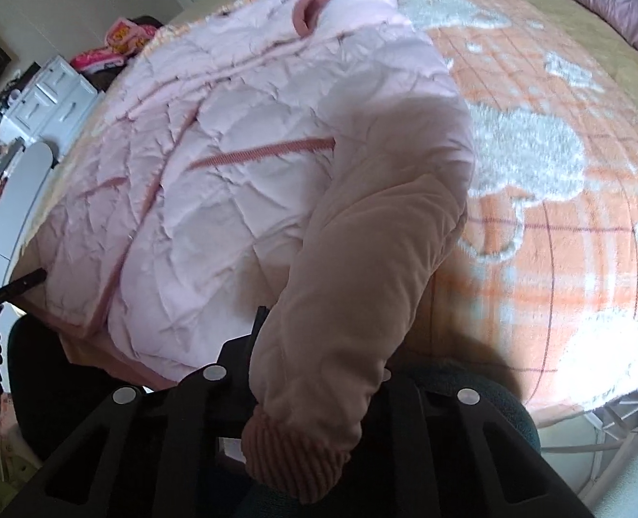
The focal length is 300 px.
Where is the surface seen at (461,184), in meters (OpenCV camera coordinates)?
(0.067, -0.034, 0.124)

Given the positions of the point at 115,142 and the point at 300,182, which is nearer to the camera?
the point at 300,182

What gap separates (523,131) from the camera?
157 mm

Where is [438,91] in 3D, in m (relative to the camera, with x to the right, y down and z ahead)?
(0.079, -0.106, 0.159)

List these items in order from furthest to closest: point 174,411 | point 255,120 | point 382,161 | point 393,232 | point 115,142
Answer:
point 115,142
point 255,120
point 382,161
point 393,232
point 174,411

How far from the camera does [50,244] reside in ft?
0.986

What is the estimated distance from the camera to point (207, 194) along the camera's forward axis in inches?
7.99

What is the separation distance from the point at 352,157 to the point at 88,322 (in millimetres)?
273

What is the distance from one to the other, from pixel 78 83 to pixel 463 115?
76.63 inches

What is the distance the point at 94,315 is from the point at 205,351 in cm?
15.1

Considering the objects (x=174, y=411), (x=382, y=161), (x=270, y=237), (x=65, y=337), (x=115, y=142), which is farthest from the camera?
(x=115, y=142)

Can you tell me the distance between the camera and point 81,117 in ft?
3.675

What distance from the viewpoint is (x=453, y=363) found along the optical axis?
0.136 meters

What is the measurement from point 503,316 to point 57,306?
0.424 metres

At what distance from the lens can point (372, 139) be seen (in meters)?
0.157

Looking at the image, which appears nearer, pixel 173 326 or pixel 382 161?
pixel 382 161

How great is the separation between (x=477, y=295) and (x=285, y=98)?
0.212m

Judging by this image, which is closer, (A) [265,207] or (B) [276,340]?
(B) [276,340]

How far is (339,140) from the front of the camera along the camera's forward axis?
0.181 meters

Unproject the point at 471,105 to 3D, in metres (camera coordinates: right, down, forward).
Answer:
(0.118, -0.114, 0.182)

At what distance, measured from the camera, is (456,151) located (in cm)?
13.2

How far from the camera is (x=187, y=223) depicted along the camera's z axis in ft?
0.644

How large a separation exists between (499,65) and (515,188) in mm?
151
